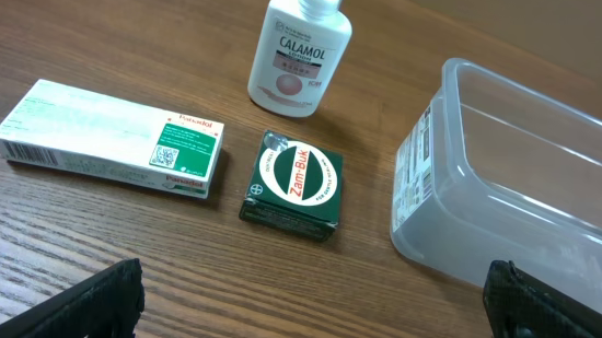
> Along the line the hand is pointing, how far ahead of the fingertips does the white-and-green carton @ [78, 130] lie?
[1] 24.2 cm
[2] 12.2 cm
2
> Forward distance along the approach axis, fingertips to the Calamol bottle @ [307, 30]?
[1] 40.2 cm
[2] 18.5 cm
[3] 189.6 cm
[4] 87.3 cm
2
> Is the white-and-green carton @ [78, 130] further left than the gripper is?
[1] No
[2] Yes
2
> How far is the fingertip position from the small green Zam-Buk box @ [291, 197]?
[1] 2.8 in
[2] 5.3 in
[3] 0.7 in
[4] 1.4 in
2
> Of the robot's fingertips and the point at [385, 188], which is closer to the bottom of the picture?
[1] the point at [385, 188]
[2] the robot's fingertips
2
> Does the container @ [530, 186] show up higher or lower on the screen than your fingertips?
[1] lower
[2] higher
2
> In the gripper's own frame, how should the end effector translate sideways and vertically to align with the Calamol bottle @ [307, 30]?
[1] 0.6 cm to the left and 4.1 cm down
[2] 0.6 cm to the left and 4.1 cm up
2
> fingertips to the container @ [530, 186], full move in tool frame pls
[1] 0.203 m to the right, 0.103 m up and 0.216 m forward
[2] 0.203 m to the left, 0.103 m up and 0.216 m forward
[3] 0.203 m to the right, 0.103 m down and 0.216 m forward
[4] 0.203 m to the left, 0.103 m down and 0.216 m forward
3
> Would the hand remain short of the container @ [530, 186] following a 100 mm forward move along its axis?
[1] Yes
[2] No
1
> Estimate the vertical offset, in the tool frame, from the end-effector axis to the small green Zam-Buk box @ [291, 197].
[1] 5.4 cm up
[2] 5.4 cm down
2
